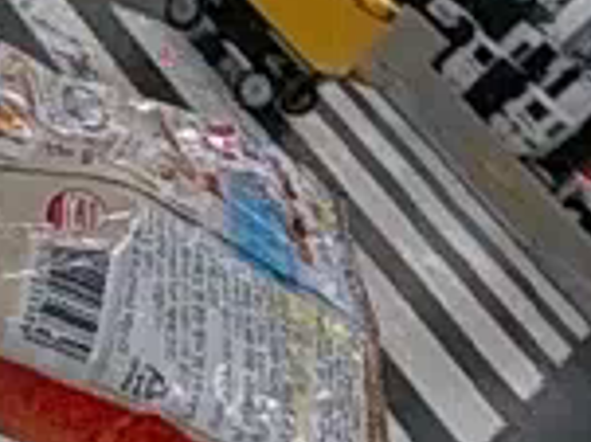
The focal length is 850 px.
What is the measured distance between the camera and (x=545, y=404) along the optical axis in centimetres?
404.7

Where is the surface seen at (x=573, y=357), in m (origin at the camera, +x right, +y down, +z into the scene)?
(1.494, 0.772, 5.041)

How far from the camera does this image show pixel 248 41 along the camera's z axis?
12.733 feet

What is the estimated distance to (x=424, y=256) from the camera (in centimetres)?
426.5

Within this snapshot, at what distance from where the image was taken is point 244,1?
3.866 m

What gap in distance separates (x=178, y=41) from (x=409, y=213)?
61.14 inches

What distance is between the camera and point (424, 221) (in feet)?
15.617

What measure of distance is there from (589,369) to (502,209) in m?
1.803

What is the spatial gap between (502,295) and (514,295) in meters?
0.231

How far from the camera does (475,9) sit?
9.614 metres

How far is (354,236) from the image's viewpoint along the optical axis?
144.26 inches

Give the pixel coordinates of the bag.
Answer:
(127, 295)

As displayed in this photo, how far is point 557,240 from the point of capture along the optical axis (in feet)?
23.437

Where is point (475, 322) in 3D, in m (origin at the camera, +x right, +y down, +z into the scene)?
(0.796, 0.476, 4.112)
